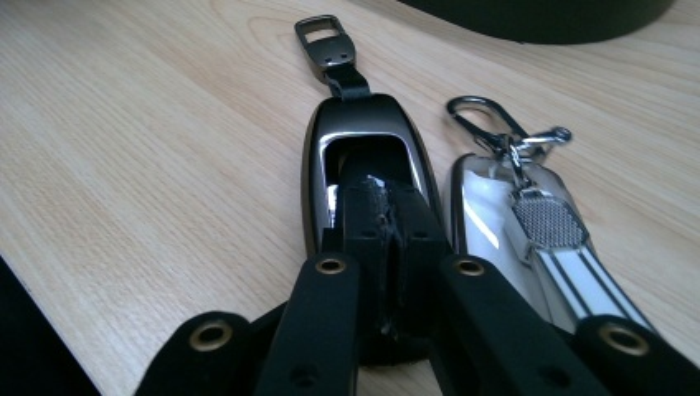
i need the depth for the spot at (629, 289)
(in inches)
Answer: 4.1 inches.
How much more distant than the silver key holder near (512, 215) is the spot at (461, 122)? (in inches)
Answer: 1.2 inches.
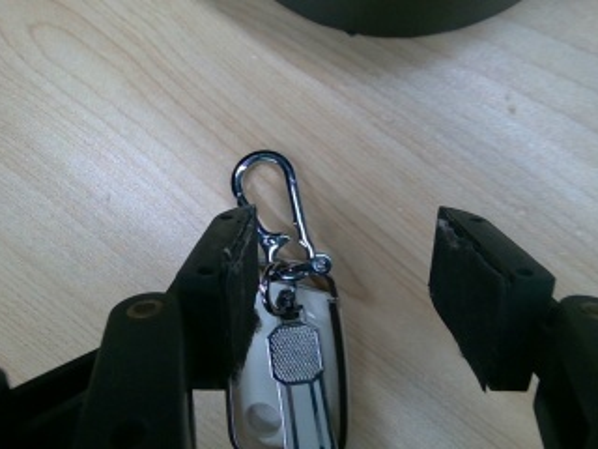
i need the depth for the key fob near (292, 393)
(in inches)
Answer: 4.8 inches.
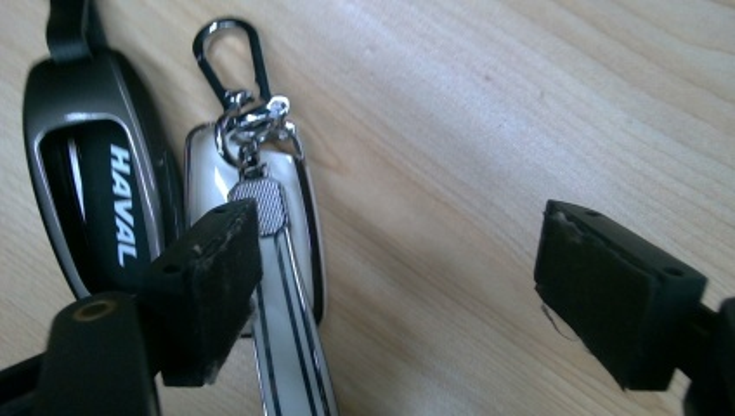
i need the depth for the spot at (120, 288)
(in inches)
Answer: 4.6 inches.
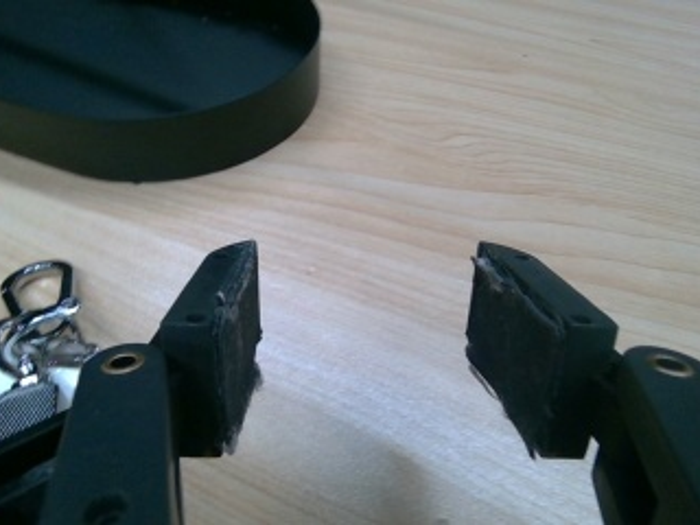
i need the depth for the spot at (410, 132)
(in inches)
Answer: 8.8 inches.
